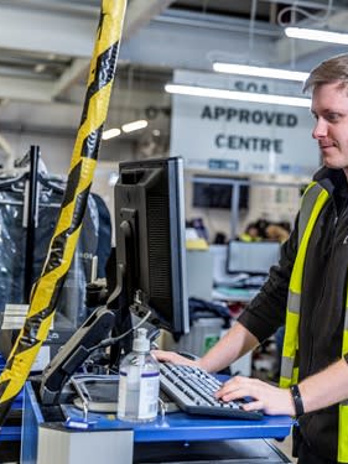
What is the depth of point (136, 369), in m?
1.161
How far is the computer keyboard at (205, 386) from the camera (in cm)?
129.5
